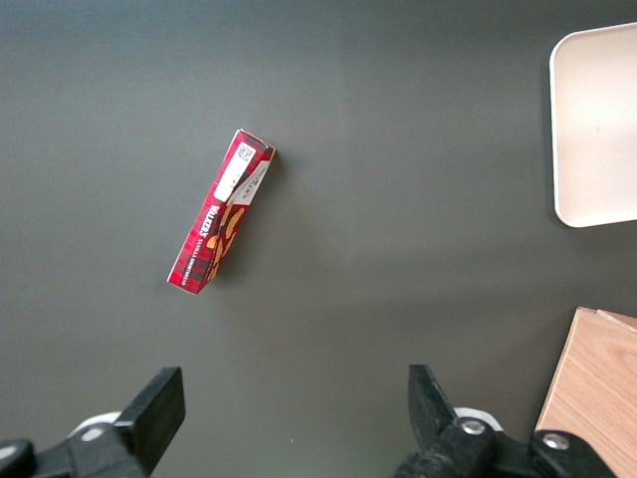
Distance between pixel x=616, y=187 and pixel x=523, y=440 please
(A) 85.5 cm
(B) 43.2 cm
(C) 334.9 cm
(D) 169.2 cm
B
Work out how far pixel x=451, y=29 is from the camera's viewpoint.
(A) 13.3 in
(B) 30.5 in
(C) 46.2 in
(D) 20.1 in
D
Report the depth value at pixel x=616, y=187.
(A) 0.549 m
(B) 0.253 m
A
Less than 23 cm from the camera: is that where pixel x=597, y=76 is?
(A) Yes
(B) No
B
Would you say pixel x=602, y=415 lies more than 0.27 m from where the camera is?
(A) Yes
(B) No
A
